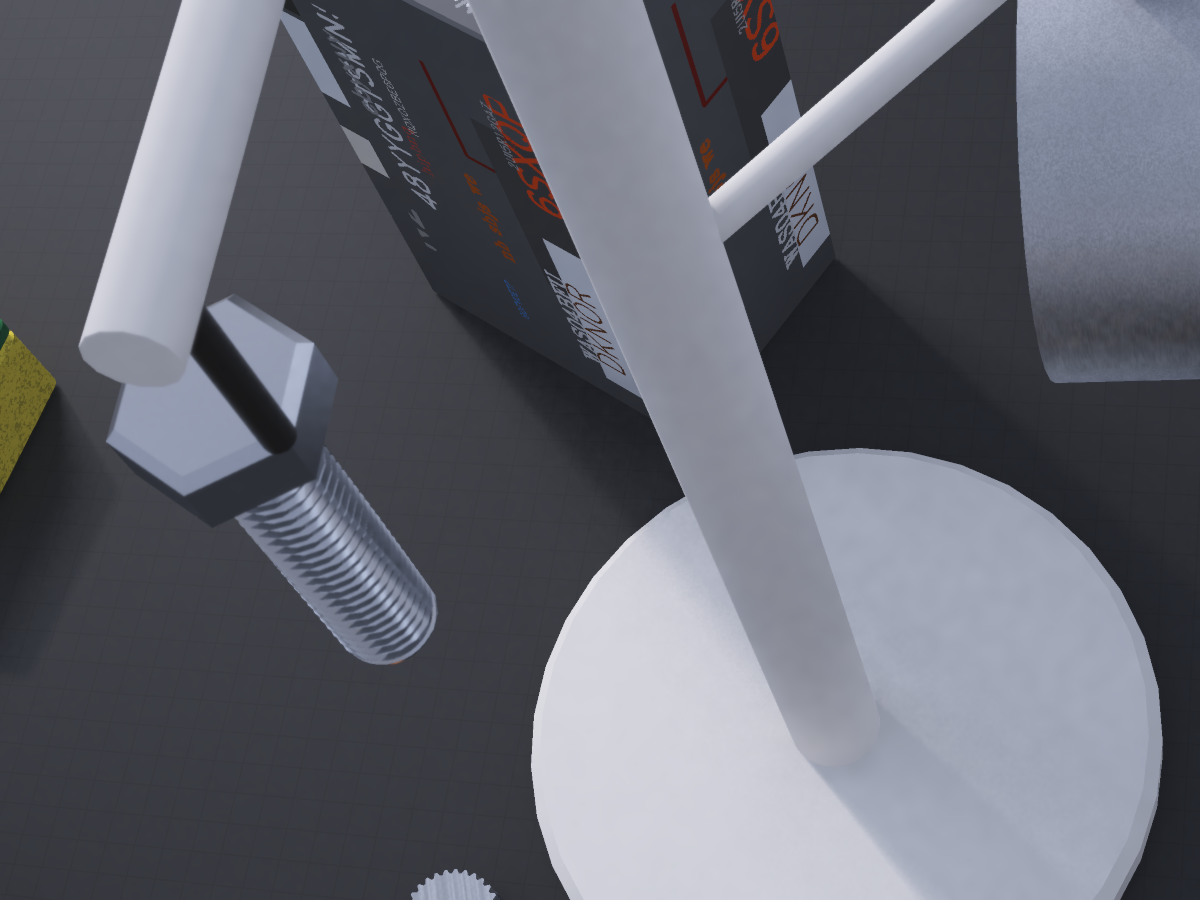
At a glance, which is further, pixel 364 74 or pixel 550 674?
pixel 550 674

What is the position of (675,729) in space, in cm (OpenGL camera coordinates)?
(1.8, -6.7, -52.3)

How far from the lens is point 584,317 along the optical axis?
21.51 inches

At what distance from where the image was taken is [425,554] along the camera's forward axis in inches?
22.75

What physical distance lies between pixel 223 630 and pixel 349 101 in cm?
14.9

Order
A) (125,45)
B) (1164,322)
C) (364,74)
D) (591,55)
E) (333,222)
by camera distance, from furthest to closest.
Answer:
(125,45), (333,222), (364,74), (1164,322), (591,55)

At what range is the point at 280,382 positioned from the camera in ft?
0.66

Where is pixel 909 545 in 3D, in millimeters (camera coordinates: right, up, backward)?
(76, -23, -532)

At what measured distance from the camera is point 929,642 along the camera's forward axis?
0.52m

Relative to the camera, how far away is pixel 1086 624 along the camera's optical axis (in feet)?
1.68

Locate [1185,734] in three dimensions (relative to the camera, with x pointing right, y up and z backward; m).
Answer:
(0.137, -0.066, -0.508)

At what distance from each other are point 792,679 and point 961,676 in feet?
0.22

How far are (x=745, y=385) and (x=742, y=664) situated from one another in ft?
0.58

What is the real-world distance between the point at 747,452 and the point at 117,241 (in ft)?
0.70

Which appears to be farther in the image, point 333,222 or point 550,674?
point 333,222

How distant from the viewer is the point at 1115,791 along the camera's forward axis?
1.613 feet

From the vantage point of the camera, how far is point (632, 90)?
0.29 m

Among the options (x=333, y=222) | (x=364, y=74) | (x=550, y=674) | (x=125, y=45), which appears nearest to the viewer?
(x=364, y=74)

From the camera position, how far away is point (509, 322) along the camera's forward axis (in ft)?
1.95

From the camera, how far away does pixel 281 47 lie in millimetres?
674

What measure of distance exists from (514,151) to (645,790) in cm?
15.4

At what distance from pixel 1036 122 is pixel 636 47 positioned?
9.3cm

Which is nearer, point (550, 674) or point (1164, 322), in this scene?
point (1164, 322)
